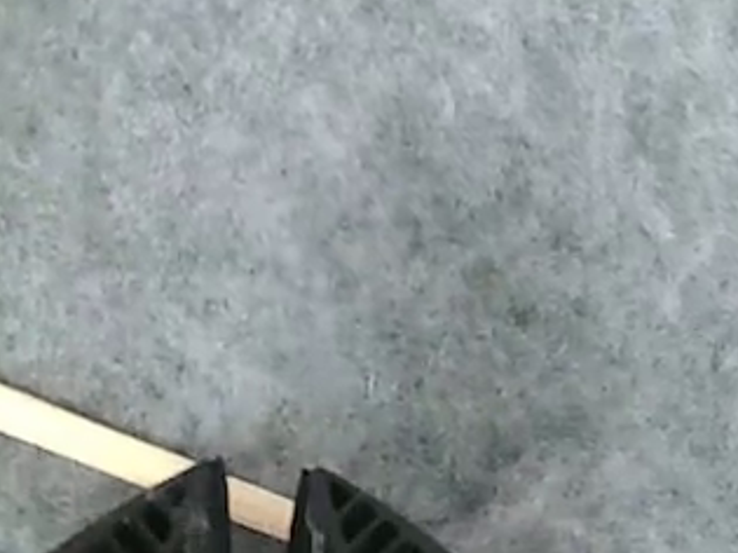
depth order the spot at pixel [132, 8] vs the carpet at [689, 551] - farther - The carpet at [689, 551]
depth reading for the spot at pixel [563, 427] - 173 mm
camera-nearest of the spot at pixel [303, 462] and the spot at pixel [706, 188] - The spot at pixel [303, 462]
